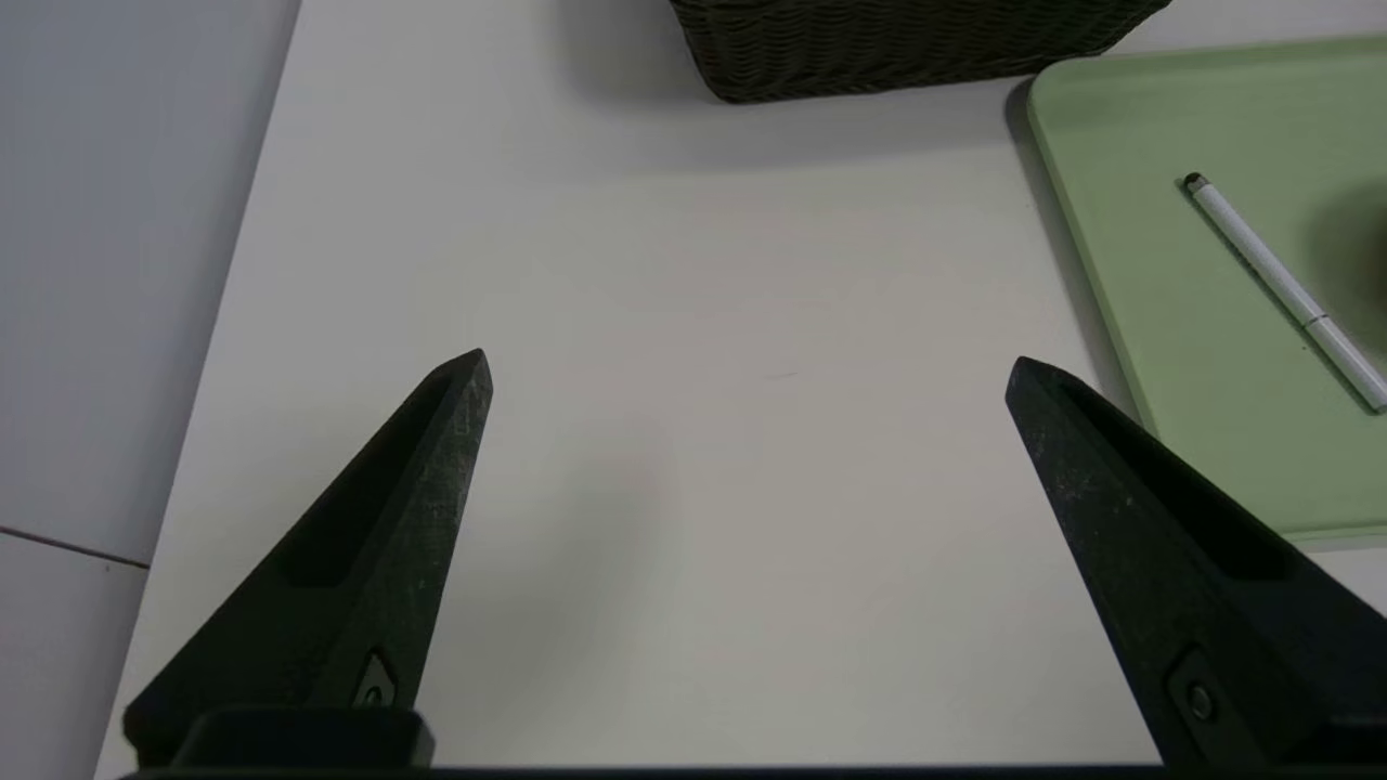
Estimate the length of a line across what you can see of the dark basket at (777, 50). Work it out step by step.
True size ≈ 22.7 cm
Edges: (691, 51), (1102, 51)
Size in pixels = 1102 - 691 = 411 px
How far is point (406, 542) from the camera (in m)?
0.09
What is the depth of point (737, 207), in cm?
35.8
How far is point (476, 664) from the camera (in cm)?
27.0
